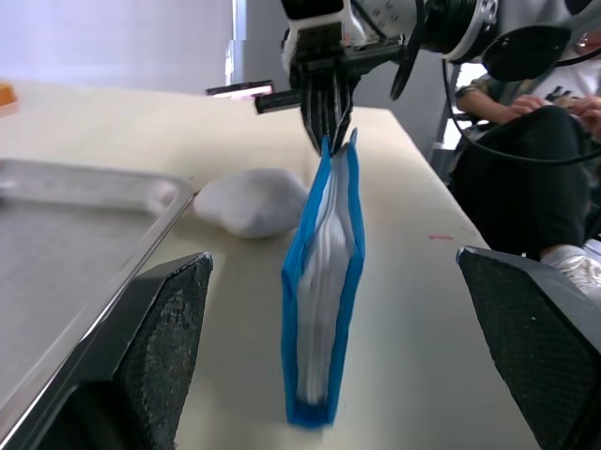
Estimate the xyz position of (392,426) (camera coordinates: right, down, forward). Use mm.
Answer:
(37, 82, 149)

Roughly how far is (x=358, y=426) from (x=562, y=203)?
88.1 centimetres

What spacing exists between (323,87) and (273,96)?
1.86 inches

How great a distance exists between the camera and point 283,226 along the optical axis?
0.265 metres

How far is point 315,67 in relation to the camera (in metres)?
0.257

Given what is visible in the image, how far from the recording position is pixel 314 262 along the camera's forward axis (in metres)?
0.144

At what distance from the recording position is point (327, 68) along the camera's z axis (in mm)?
258

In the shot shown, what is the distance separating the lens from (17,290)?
21.4cm

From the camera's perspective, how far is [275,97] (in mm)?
289

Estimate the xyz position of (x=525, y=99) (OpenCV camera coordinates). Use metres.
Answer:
(0.617, -0.346, 1.003)

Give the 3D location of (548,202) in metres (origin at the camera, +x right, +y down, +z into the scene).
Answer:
(0.557, -0.050, 0.819)

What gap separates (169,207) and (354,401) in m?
0.195

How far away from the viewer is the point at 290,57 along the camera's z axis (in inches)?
10.35

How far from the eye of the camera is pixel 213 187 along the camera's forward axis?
0.277 meters

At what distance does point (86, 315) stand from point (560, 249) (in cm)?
92.1

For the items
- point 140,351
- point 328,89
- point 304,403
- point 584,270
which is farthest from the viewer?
point 584,270

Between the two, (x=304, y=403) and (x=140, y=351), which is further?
(x=304, y=403)

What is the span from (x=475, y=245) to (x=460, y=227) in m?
0.027

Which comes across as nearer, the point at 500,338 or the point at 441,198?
the point at 500,338

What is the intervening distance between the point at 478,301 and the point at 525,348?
2.2 centimetres

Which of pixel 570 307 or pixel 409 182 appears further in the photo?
pixel 409 182

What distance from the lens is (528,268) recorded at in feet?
0.247

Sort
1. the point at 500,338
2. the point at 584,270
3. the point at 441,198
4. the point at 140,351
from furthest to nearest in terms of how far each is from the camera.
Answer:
the point at 584,270 → the point at 441,198 → the point at 500,338 → the point at 140,351
